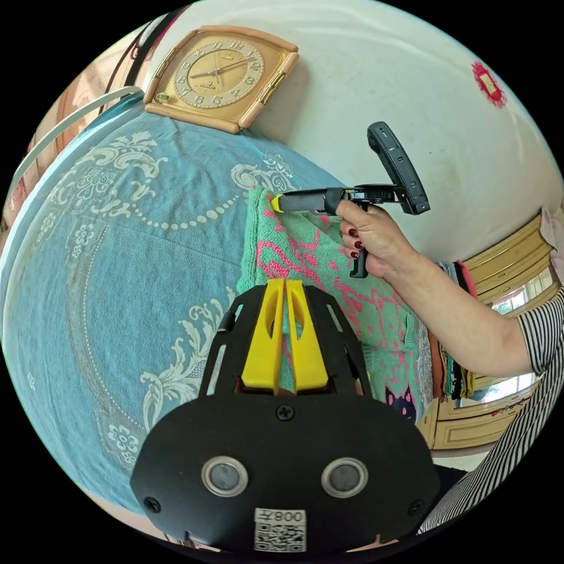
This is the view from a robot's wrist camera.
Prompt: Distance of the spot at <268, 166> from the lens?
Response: 407 mm

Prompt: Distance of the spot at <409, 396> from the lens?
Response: 363 mm

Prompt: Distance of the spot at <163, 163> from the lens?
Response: 239 mm

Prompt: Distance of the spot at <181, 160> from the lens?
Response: 265 mm

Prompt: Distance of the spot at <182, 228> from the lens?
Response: 228 mm

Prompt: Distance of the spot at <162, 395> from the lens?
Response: 138 mm

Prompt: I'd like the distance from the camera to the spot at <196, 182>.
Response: 269 mm

